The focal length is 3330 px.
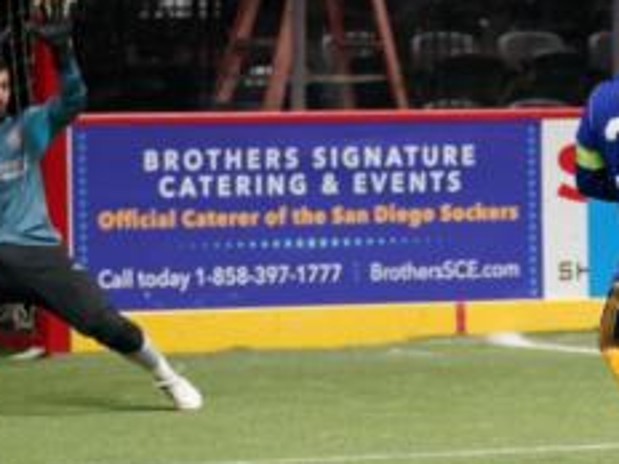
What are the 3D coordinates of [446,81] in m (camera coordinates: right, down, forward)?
(0.87, -0.96, 21.19)

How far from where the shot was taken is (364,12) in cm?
2100

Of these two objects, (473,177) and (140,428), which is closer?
(140,428)

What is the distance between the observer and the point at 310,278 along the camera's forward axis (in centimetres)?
1730

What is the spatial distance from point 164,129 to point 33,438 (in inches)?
156

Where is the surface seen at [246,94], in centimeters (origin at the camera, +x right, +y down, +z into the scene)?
(-39, -85, 2061)

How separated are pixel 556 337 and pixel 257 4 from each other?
3.95 meters

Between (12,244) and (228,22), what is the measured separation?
6418 mm

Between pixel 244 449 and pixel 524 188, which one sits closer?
pixel 244 449

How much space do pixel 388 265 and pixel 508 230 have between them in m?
0.71

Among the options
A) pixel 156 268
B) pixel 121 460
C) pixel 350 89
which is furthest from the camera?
pixel 350 89

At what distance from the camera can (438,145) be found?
17554 mm

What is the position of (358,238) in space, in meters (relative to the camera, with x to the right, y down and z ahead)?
(0.26, 0.03, 17.39)

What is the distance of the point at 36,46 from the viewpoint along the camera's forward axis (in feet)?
56.4

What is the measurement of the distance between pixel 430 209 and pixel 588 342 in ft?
3.57

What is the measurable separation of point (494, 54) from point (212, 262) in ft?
15.8

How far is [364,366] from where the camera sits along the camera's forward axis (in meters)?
16.3

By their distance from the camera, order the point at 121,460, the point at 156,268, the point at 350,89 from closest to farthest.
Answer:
the point at 121,460, the point at 156,268, the point at 350,89

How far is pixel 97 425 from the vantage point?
13.8m

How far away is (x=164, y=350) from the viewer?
16.9 metres

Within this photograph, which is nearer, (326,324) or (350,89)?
(326,324)

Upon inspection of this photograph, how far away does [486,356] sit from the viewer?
16657mm

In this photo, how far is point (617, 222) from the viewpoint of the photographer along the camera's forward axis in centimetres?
1793
